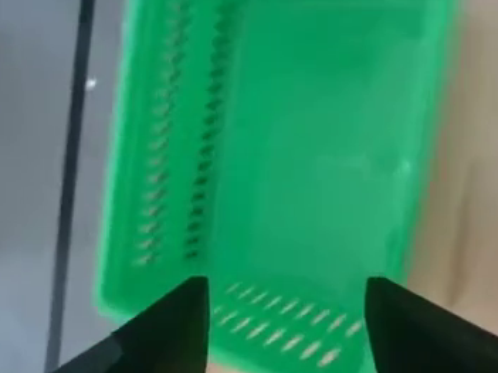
**Up or down, in the image from the gripper's camera, to point the fingers at the green basket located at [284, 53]?**
up

**How far does the TCP still need to travel forward to reach the level of the green basket? Measure in millimetres.**
126

